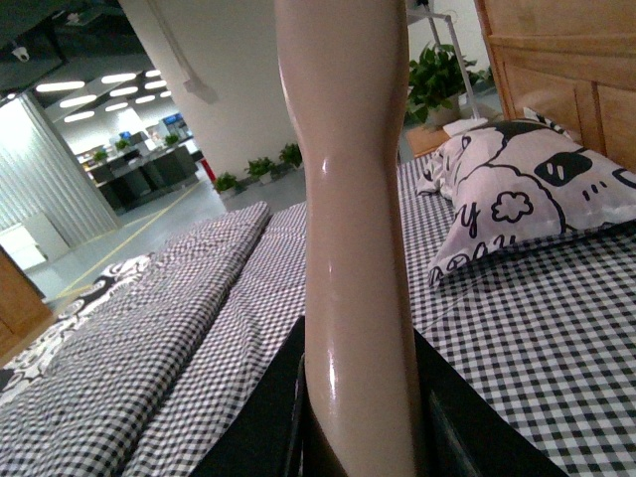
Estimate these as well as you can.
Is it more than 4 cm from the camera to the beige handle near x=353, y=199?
Yes
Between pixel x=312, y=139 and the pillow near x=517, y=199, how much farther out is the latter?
61.1 cm
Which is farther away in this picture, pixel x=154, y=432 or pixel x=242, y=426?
Pixel x=154, y=432
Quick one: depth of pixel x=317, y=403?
7.6 cm
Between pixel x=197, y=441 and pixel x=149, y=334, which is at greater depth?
Pixel x=149, y=334
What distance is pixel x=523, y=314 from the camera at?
64.0 cm
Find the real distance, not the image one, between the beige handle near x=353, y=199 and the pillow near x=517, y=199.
71.9 cm
